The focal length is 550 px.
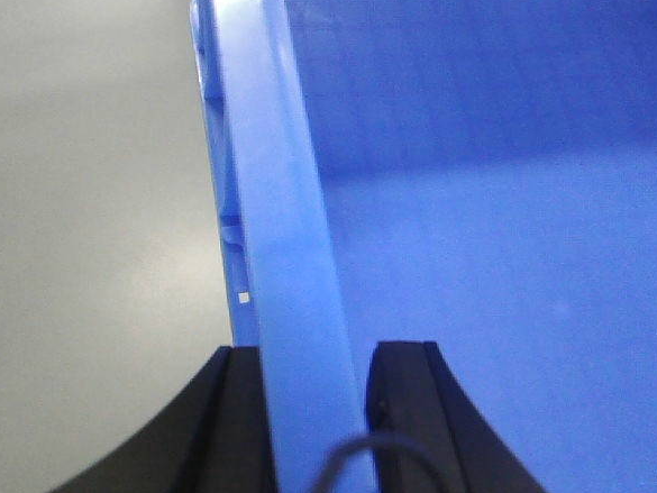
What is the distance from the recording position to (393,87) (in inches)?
12.34

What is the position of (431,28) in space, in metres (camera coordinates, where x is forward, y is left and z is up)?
(0.333, -0.062, 0.132)

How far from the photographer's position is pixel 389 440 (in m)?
0.085

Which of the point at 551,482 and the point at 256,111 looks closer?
the point at 256,111

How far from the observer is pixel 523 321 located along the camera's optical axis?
277mm

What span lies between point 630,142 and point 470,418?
0.304 meters

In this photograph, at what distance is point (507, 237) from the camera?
0.289 meters

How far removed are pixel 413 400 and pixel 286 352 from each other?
23 mm

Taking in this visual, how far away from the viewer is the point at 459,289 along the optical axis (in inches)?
10.98

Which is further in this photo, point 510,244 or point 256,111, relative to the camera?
point 510,244

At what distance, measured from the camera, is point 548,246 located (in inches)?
11.58

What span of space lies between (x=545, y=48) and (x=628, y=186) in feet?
0.320

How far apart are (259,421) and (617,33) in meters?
0.372

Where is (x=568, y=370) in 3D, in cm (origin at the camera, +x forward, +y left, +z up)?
(27.6, -11.6, -5.9)

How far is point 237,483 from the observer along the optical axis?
75 millimetres

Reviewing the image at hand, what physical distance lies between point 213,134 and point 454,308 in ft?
0.533

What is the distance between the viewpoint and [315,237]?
0.379 ft

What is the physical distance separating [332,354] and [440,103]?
242mm

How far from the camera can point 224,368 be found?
9.9cm

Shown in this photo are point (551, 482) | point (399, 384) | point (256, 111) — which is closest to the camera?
point (399, 384)

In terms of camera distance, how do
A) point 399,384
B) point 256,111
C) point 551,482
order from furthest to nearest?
point 551,482, point 256,111, point 399,384

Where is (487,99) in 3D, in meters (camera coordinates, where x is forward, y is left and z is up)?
(0.322, -0.092, 0.085)

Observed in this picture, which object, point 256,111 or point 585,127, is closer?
point 256,111
